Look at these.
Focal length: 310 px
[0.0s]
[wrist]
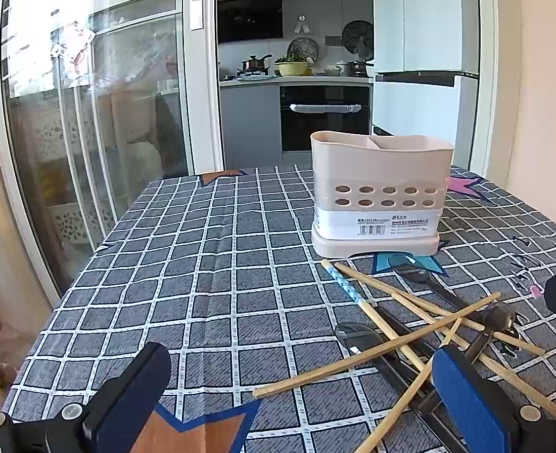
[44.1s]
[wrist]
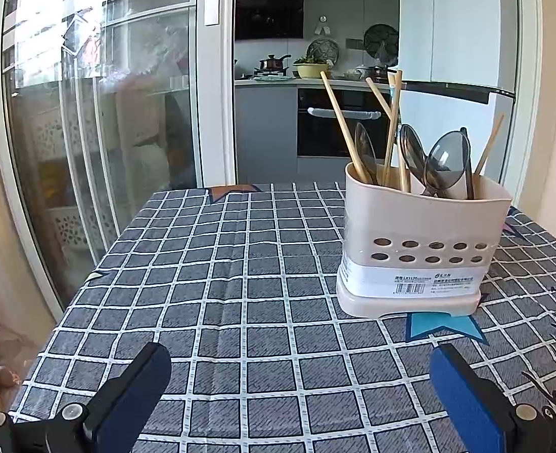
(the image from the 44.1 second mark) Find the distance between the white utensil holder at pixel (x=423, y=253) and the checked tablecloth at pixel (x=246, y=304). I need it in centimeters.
17.7
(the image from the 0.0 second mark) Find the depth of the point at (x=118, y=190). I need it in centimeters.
74.4
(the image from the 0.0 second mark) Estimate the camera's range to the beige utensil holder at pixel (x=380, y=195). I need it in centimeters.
31.4
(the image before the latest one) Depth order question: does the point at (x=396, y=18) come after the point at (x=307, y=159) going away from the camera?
No.
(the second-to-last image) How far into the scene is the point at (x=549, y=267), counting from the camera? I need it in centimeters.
28.9
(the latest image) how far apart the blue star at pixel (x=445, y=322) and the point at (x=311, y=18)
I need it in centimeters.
245.0
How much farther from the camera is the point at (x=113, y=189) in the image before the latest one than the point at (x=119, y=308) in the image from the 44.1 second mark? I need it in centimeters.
42.4
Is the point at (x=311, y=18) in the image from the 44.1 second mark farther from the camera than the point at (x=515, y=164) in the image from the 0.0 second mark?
Yes.
